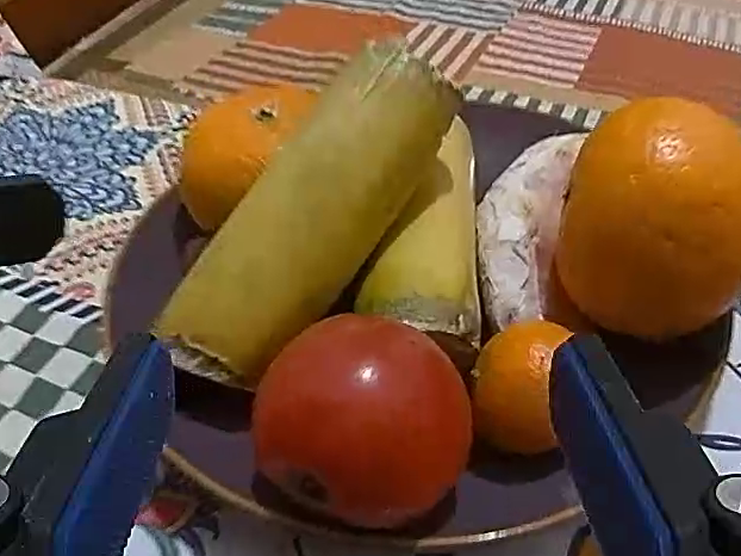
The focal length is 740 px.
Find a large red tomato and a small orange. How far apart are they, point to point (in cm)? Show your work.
Large red tomato: pixel (361, 414), depth ~ 14.2 cm
Small orange: pixel (242, 129), depth ~ 23.4 cm
Offset in the image plane ~ 7.2 cm
Depth offset = 23.4 - 14.2 = 9.2 cm
Total distance = sqrt(offset in the image plane**2 + depth offset**2) = sqrt(7.2**2 + 9.2**2) = 11.7 cm
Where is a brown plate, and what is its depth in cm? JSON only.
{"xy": [506, 495], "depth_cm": 16.2}
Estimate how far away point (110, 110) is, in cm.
37.2
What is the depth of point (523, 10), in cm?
87.9
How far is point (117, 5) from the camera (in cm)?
92.4
